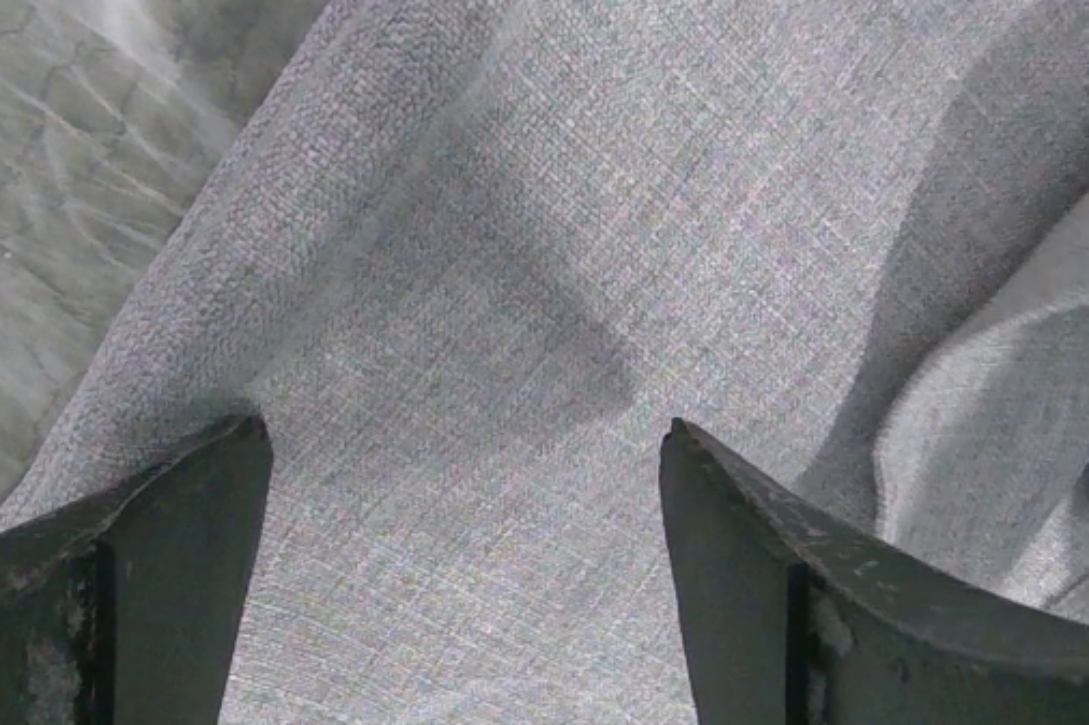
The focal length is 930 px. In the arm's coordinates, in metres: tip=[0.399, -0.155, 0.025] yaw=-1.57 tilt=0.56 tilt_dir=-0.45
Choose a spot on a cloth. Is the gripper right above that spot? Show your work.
Cloth: pixel (831, 130)
Where the gripper would land: (446, 407)
Error right in the picture ≈ 0.065 m
Error up in the picture ≈ 0.044 m
Picture right, in the arm's axes = (cos(yaw), sin(yaw)) = (cos(-1.57), sin(-1.57)) = (0.001, -1.000)
Picture up, in the arm's axes = (-sin(yaw), cos(yaw)) = (1.000, 0.001)
Move = error right × picture right + error up × picture up = 0.065 × (0.001, -1.000) + 0.044 × (1.000, 0.001) = (0.044, -0.065) m
Goal = tip + move = (0.399, -0.155) + (0.044, -0.065) = (0.443, -0.220) m
Distance to move = √(0.044² + (-0.065)²) = 0.078 m
Lined up (within 0.02 m)? 0.078 ≥ 0.02, so no
